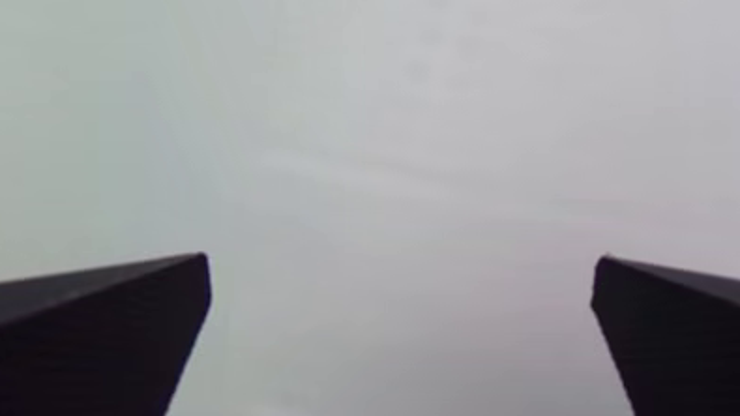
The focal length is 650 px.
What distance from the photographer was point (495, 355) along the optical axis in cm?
43.0

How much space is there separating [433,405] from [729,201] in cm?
24.7

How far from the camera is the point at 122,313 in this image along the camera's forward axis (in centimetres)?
7.9

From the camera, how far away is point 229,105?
0.34 metres

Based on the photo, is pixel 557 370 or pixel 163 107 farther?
pixel 557 370

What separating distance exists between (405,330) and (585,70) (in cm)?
19.9

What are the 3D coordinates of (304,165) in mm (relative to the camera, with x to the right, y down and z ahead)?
(-36, -23, 357)

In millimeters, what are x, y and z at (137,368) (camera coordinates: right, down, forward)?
(-32, 23, 85)

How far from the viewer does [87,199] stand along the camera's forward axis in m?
0.36

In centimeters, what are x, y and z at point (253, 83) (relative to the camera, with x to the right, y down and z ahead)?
(-6.1, -6.4, 33.2)

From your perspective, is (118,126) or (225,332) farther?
(225,332)

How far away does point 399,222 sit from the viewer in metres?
0.38

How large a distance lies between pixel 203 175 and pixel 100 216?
7.5cm

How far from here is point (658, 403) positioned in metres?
0.09

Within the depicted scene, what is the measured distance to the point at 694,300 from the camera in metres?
0.08

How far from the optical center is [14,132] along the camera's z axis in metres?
0.34

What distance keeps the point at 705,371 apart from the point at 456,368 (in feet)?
1.22

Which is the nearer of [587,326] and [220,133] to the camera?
[220,133]

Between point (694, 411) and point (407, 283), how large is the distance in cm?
32.3

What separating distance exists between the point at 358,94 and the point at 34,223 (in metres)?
0.22

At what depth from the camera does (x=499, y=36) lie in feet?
1.06
